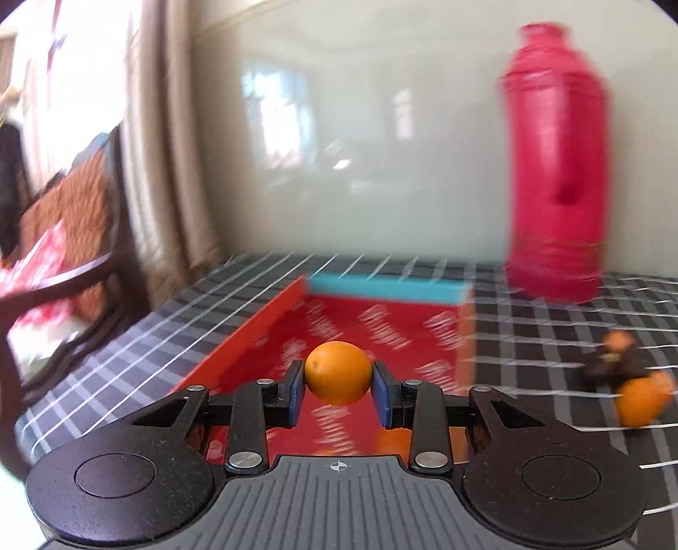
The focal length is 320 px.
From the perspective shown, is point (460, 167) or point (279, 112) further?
point (279, 112)

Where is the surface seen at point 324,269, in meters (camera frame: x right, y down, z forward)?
(-0.021, -0.036, 0.496)

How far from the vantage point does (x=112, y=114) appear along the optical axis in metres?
0.80

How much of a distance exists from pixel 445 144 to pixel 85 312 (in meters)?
0.96

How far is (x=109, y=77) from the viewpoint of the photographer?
2.450 feet

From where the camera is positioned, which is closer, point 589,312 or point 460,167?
point 589,312

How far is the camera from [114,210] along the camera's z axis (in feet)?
1.97

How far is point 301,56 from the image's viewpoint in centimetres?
44.5

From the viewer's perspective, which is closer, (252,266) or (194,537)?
(194,537)

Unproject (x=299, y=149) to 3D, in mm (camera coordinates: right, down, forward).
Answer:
(-68, -256, 525)

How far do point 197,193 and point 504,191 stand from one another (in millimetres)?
555

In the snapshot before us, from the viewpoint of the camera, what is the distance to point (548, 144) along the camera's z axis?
0.821 feet

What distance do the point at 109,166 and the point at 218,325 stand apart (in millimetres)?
559

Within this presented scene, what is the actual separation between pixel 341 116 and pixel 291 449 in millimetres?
490

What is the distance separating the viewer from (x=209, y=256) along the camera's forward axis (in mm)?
616

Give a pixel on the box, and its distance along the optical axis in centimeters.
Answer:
(381, 334), 30.9 centimeters

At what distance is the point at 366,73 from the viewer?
0.42m

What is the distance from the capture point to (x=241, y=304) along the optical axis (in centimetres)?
40.8
